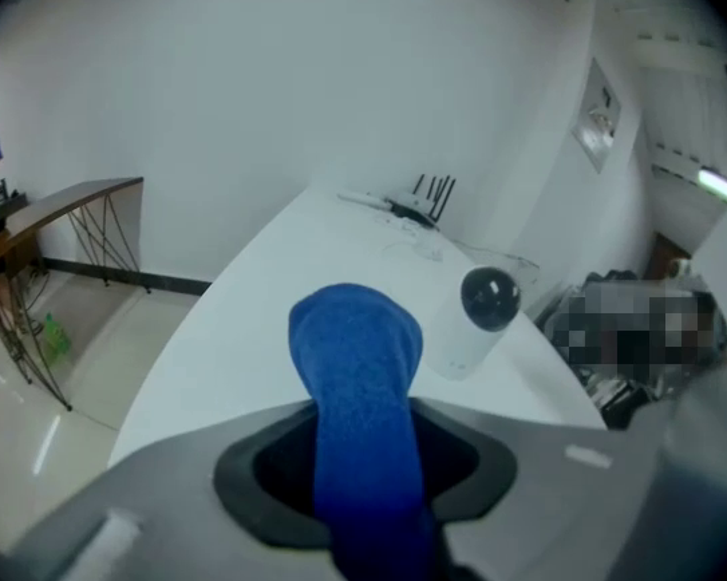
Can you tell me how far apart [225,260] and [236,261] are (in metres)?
0.94

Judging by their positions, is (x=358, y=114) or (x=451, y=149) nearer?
(x=358, y=114)

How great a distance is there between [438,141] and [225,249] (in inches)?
48.02

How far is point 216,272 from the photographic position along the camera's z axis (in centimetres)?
100.4

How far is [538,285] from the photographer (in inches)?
47.13

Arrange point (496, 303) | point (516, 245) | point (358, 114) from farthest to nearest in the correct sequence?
point (516, 245)
point (358, 114)
point (496, 303)

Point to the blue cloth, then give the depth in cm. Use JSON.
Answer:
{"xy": [358, 362], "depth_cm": 9.2}

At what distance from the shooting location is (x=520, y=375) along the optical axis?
23.5cm

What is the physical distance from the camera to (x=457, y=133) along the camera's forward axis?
0.81 meters

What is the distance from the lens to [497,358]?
25.3cm

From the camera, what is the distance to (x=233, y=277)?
0.23 meters

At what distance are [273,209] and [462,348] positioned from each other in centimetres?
99.7

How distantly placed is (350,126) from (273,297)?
0.90 m

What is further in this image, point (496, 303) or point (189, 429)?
point (496, 303)

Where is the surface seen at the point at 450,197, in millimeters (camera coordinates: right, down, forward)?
(470, -504, 1000)

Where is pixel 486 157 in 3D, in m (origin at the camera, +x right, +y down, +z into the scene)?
(0.660, -0.715, 0.884)

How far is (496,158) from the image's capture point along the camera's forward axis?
0.89m

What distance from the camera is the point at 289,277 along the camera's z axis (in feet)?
0.86
